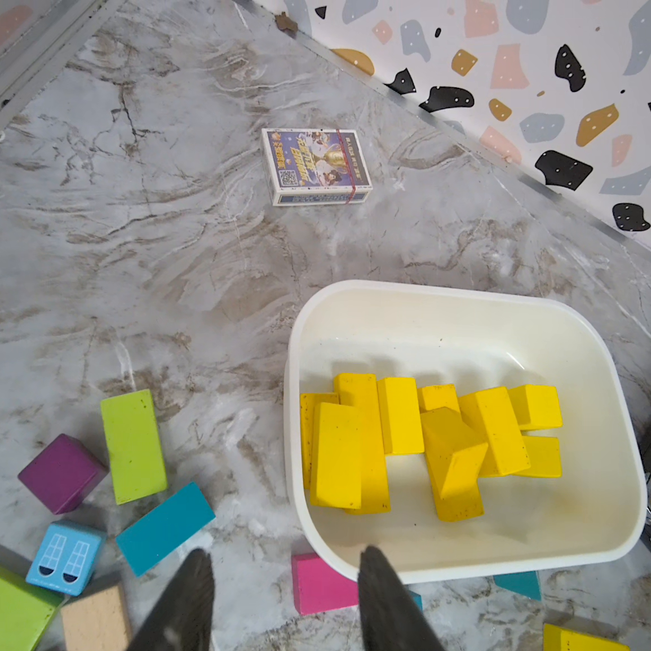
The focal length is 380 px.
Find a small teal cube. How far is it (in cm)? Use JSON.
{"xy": [63, 567], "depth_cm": 20.0}
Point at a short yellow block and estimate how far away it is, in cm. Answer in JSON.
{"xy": [337, 426], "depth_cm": 24.1}
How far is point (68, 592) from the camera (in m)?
0.198
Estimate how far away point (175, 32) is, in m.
0.337
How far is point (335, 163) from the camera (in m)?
0.315
